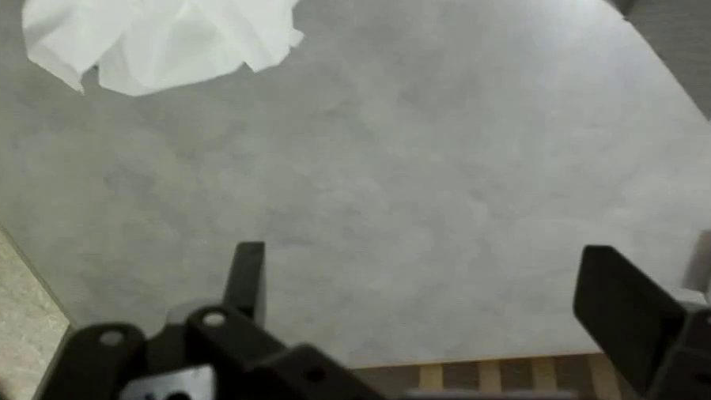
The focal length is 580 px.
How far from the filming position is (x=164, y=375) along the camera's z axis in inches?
4.27

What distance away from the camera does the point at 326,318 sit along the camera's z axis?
624 millimetres

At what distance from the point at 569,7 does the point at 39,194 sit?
1.579 feet

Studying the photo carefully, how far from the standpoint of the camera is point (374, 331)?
63.4cm

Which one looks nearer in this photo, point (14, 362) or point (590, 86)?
point (590, 86)

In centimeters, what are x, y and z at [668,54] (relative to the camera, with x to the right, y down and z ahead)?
(17.8, -8.3, 34.4)

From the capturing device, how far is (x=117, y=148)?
1.629 feet

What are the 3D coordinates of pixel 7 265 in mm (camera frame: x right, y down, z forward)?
(-1153, 217, 1851)

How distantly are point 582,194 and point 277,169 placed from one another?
0.257 m

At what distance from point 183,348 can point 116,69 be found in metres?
0.355

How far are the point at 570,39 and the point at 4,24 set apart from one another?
0.417 metres

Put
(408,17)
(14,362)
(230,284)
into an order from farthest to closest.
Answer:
(14,362) > (408,17) > (230,284)

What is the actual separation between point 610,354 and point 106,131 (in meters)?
0.446

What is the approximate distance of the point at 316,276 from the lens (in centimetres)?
58.3

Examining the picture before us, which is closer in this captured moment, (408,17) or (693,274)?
(408,17)

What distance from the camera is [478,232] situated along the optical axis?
0.533 metres

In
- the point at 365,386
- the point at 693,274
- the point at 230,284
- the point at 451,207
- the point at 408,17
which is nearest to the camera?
the point at 365,386

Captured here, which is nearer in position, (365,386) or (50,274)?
(365,386)

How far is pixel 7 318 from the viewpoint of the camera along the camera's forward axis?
2.039 meters

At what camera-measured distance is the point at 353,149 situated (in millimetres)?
483

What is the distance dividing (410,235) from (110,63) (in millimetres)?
294

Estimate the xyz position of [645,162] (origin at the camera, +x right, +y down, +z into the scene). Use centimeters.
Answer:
(22.8, -3.0, 47.5)

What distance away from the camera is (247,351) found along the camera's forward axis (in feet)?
0.339
